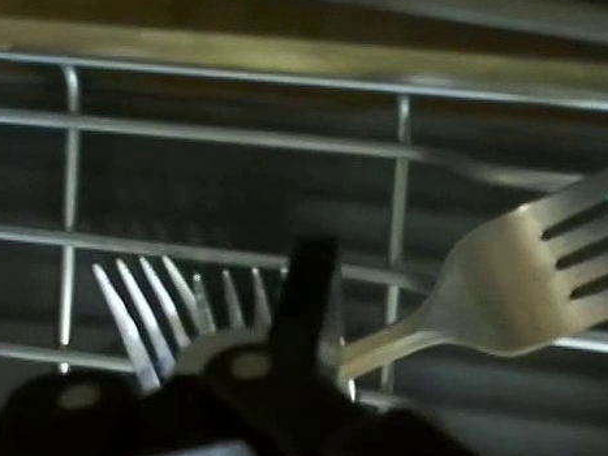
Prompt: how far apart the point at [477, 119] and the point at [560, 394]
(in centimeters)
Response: Roughly 7.5cm.

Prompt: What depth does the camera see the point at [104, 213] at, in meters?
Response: The depth is 0.261m.

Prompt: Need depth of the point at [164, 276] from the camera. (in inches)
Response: Depth: 10.1in.

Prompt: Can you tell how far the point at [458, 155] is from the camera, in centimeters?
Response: About 23.1cm.

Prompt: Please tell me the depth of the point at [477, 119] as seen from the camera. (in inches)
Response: The depth is 9.1in.

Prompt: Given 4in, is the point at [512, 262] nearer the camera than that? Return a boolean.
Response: false

